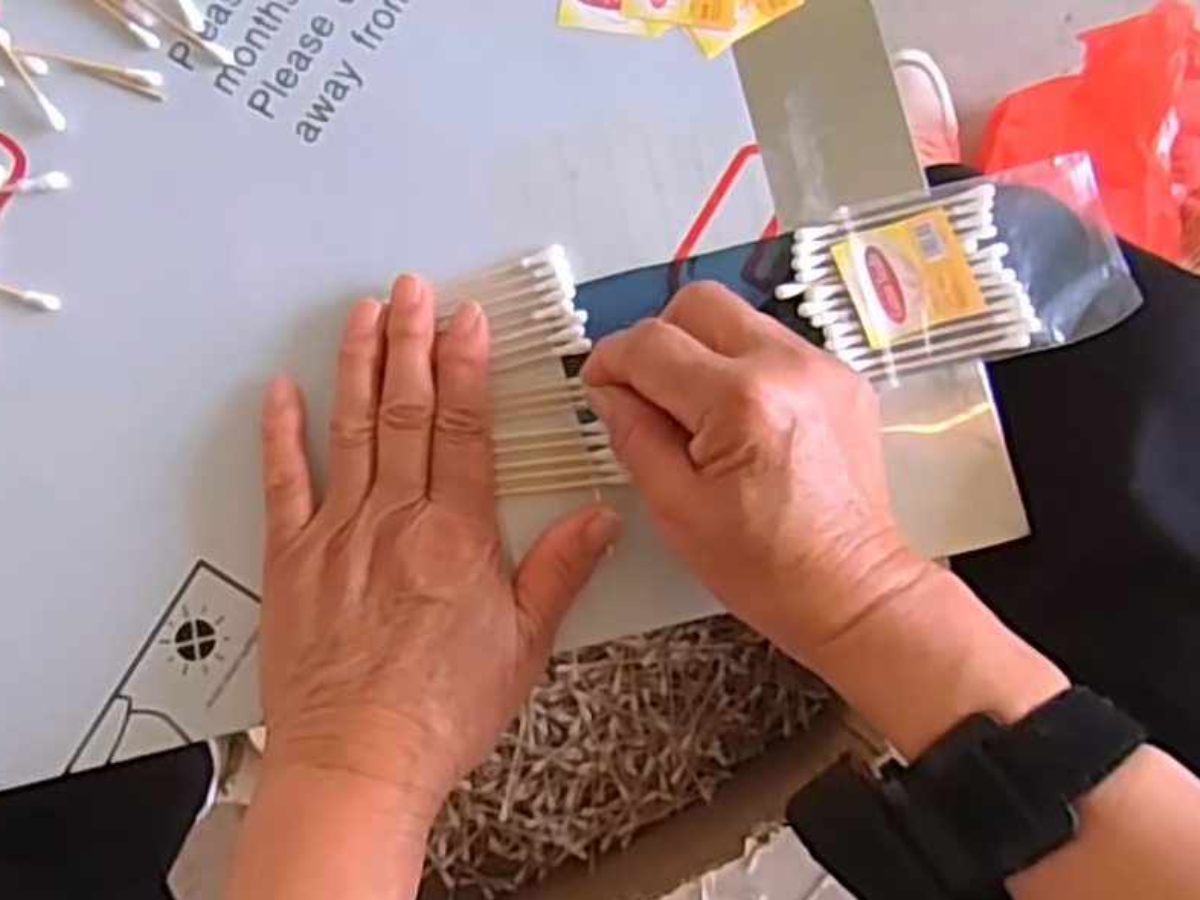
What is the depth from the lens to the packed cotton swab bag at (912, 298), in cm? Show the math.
Opposite edges: (776, 301), (1108, 223)
True size across the view ≈ 12.3 cm
Size in the image = sqrt((1108 - 776)^2 + (301 - 223)^2) = 341 px
Focal length ≈ 1050 px
Depth = focal length * true size / size in the image = 1050 * 12.3 / 341 = 37.9 cm
